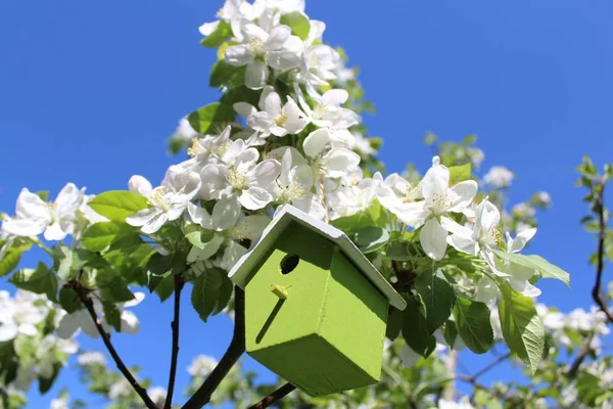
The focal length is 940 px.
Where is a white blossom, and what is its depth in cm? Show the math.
Position in the image: (163, 198)
Edge pixels: (130, 224), (196, 173)
Size in the image = sqrt((196 - 130)**2 + (224 - 173)**2) = 83 px
Actual size ~ 4.5 cm
Depth = focal length * actual size / size in the image = 940 * 4.5 / 83 = 51.0 cm
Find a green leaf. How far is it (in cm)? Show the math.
Position in the image: (521, 326)
Edge pixels: (506, 283), (535, 370)
Size in the image = sqrt((535 - 506)**2 + (370 - 283)**2) = 92 px
Actual size ~ 4.6 cm
Depth = focal length * actual size / size in the image = 940 * 4.6 / 92 = 47.0 cm
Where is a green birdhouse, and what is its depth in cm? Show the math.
Position in the image: (314, 306)
Edge pixels: (275, 218), (352, 388)
Size in the image = sqrt((352 - 275)**2 + (388 - 218)**2) = 187 px
Actual size ~ 8.5 cm
Depth = focal length * actual size / size in the image = 940 * 8.5 / 187 = 42.7 cm
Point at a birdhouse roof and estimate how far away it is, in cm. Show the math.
Position in the image: (327, 233)
Edge pixels: (260, 239), (403, 299)
Size in the image = sqrt((403 - 260)**2 + (299 - 239)**2) = 155 px
Actual size ~ 7.3 cm
Depth = focal length * actual size / size in the image = 940 * 7.3 / 155 = 44.3 cm
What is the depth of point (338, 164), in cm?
52.6
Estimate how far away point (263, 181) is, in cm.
49.4
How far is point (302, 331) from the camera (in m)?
0.404
